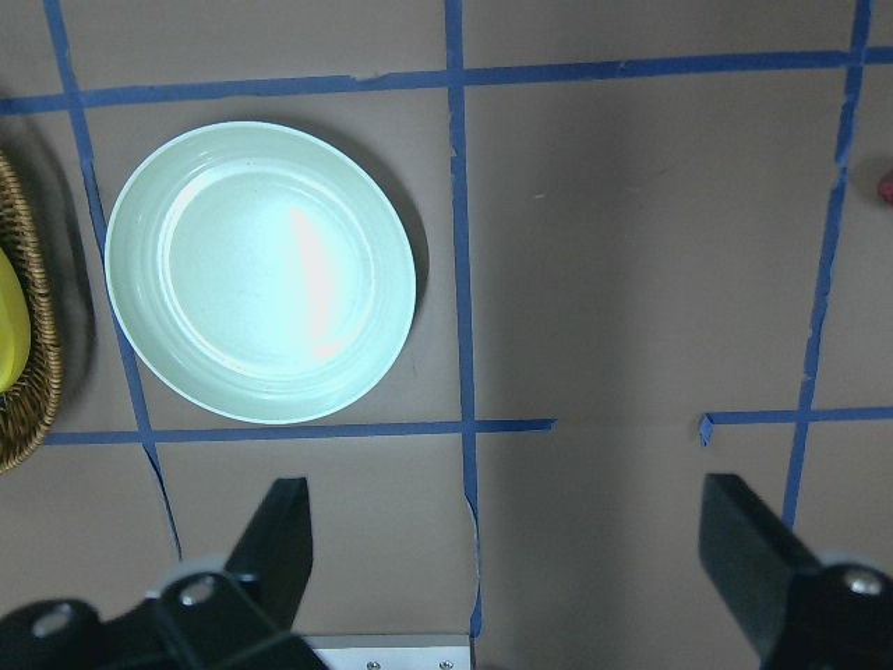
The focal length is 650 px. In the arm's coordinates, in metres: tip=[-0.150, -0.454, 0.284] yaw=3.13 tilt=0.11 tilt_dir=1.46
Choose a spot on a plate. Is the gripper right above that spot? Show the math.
Plate: at (261, 272)
Spot straight below the gripper: (488, 256)
Error right in the image ≈ -0.151 m
Error up in the image ≈ -0.008 m
Image right, in the arm's axes = (cos(yaw), sin(yaw)) = (cos(3.13), sin(3.13)) = (-1.000, 0.012)
Image up, in the arm's axes = (-sin(yaw), cos(yaw)) = (-0.012, -1.000)
Move = error right * image right + error up * image up = -0.151 * (-1.000, 0.012) + (-0.008) * (-0.012, -1.000) = (0.151, 0.006) m
New position = tip + move = (-0.150, -0.454) + (0.151, 0.006) = (0.001, -0.448) m
Distance to move = sqrt(0.151^2 + 0.006^2) = 0.151 m
Lined up (within 0.02 m)? 0.151 >= 0.02, so no
